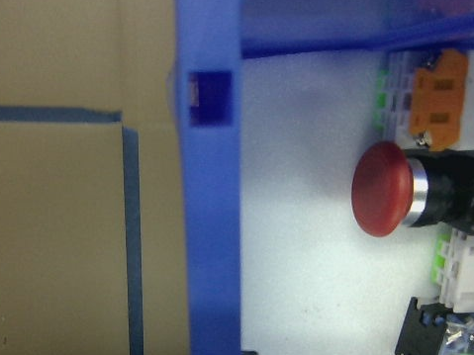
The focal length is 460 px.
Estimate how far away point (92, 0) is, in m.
0.270
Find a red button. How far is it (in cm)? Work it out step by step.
Location: (383, 176)
Endpoints: (381, 142), (381, 235)
Span in pixels = 235 - 142 = 93 px
True span ~ 5.2 cm
Depth = focal length * true span / span in pixels = 460 * 5.2 / 93 = 25.7 cm
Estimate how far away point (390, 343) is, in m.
0.311
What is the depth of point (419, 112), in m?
0.243
